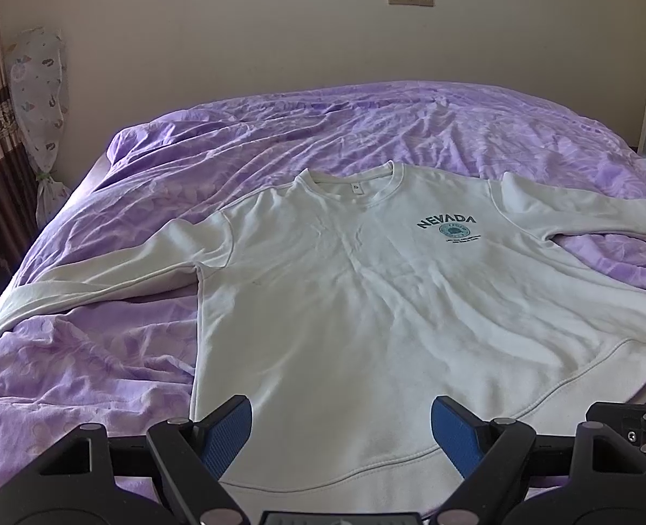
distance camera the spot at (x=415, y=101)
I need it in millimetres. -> Somewhere near 1165 millimetres.
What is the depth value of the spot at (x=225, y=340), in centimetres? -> The camera is 35.5 centimetres from the spot at (x=225, y=340).
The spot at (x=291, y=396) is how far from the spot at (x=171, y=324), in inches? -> It comes to 6.5 inches.
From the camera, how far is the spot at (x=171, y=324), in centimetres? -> Looks like 39.0 centimetres.
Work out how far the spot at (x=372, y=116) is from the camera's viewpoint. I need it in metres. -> 1.059 metres from the camera.
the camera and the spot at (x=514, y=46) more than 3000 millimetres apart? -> No.
